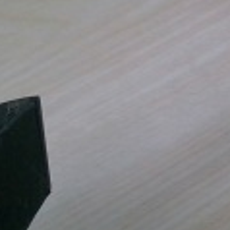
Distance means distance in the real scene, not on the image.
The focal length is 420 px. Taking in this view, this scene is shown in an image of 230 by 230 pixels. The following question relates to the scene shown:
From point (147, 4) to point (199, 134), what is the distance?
0.068m

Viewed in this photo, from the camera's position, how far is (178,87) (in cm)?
16.4

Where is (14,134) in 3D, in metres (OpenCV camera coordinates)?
(-0.018, 0.003, 0.084)

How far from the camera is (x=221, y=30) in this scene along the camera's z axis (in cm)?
17.7

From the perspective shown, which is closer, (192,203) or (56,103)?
(192,203)

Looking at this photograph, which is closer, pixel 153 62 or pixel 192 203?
pixel 192 203

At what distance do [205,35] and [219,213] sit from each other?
77 mm

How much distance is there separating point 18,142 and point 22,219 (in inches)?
0.61

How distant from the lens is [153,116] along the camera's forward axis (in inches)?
6.22

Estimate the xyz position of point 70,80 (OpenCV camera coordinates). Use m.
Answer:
(-0.016, -0.014, 0.169)

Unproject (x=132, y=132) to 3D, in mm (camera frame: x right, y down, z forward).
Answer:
(7, 6, 156)

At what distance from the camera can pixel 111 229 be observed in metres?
0.139

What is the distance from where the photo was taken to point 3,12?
0.620 feet

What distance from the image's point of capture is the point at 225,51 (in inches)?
6.73

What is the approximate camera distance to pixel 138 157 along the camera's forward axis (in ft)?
0.494

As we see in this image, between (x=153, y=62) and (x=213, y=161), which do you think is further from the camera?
(x=153, y=62)

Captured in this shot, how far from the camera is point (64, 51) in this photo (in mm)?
177

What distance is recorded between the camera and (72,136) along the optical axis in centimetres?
15.7

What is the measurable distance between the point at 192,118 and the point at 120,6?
6.4 centimetres

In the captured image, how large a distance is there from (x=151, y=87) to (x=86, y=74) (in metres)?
0.026
